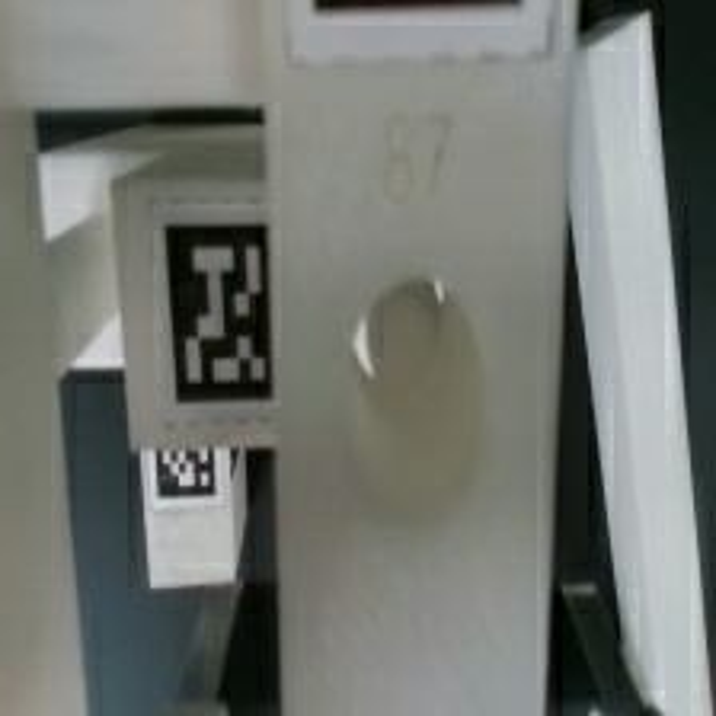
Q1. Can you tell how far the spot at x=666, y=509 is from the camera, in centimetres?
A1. 18.7

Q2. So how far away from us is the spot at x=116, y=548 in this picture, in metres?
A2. 0.216

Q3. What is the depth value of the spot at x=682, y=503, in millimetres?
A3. 187

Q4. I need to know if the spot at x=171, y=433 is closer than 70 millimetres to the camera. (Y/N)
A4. N.

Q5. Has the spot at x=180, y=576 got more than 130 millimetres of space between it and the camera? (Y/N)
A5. Y.

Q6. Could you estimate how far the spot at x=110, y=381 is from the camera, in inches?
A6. 8.0

